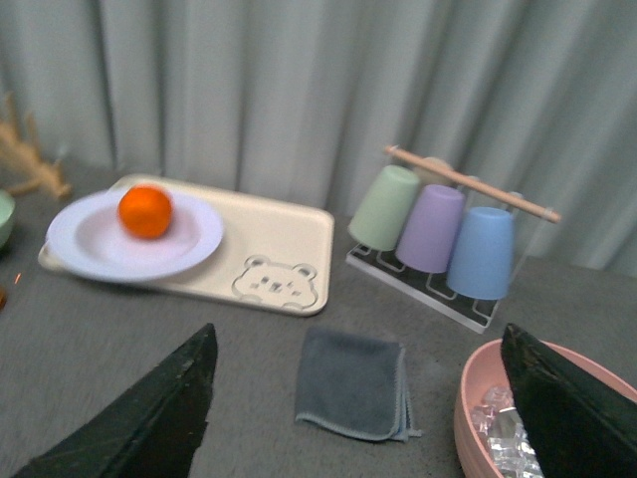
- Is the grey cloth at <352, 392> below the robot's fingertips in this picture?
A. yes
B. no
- A.
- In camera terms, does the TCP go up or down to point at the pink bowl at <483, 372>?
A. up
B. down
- B.
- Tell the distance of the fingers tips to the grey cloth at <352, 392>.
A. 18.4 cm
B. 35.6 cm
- B.
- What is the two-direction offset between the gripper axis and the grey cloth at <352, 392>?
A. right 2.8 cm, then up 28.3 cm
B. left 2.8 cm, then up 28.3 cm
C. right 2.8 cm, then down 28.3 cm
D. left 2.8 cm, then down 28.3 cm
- C.
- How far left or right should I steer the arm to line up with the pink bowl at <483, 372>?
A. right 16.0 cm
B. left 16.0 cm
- A.
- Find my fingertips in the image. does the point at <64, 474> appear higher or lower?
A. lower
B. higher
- A.
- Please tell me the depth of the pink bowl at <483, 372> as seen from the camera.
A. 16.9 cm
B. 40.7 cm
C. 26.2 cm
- B.
